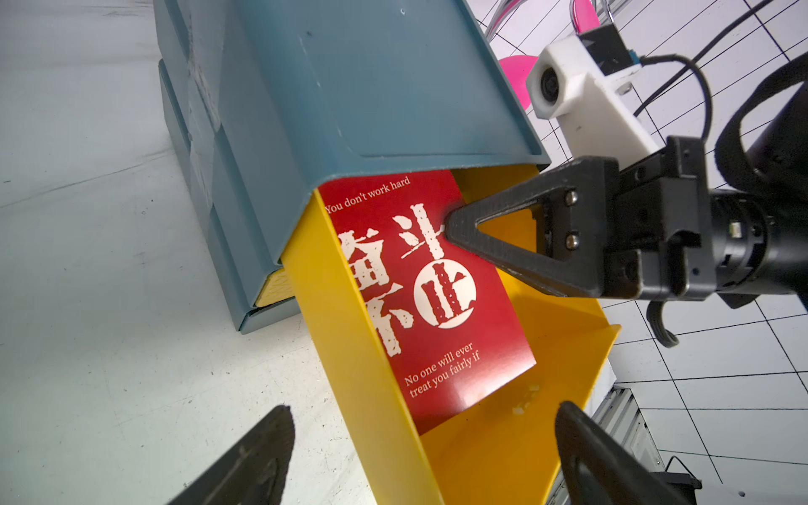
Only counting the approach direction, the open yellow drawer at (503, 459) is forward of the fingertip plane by 2 cm.
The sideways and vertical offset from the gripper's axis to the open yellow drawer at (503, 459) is 4 cm right and 6 cm down.
